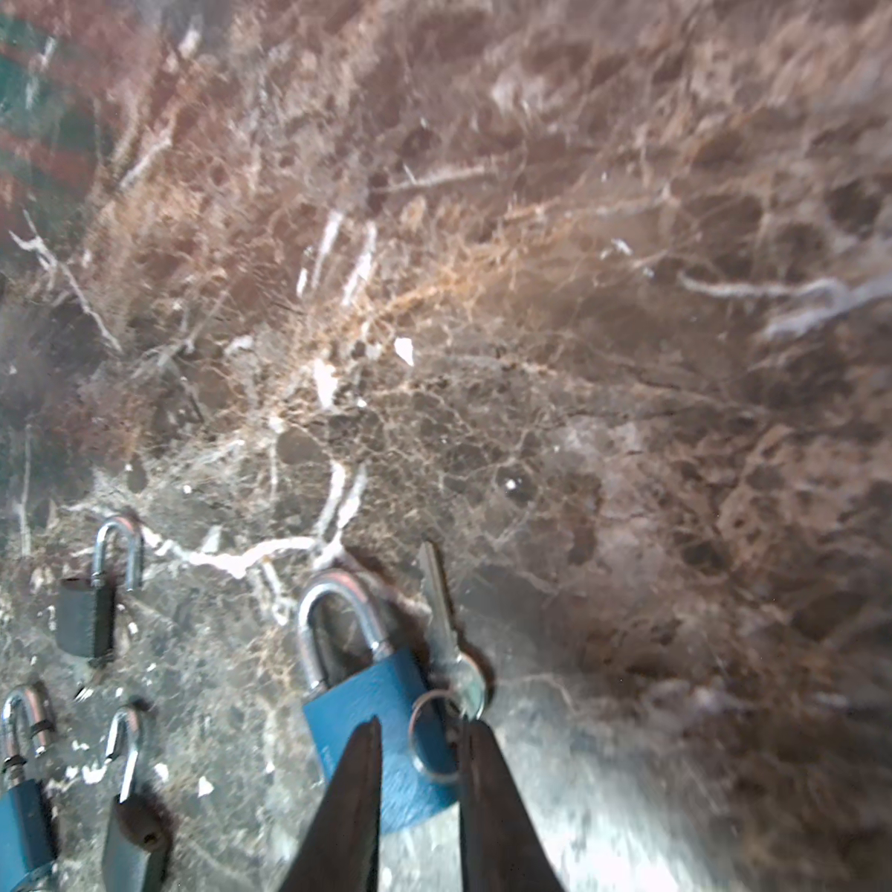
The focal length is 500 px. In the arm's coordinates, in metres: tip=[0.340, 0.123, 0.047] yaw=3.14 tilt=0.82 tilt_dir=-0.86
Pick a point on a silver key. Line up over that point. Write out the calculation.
Silver key: at (436, 618)
Going straight down, the gripper lands at: (489, 697)
Gap right in the image ≈ -0.013 m
Gap up in the image ≈ 0.017 m
Image right, in the arm's axes = (cos(yaw), sin(yaw)) = (cos(3.14), sin(3.14)) = (-1.000, 0.002)
Image up, in the arm's axes = (-sin(yaw), cos(yaw)) = (-0.002, -1.000)
Move = gap right * image right + gap up * image up = -0.013 * (-1.000, 0.002) + 0.017 * (-0.002, -1.000) = (0.013, -0.017) m
Target = tip + move = (0.340, 0.123) + (0.013, -0.017) = (0.353, 0.106) m
Length of the move = sqrt(0.013^2 + (-0.017)^2) = 0.021 m
Lined up before the move (within 0.02 m)? 0.021 >= 0.02, so no
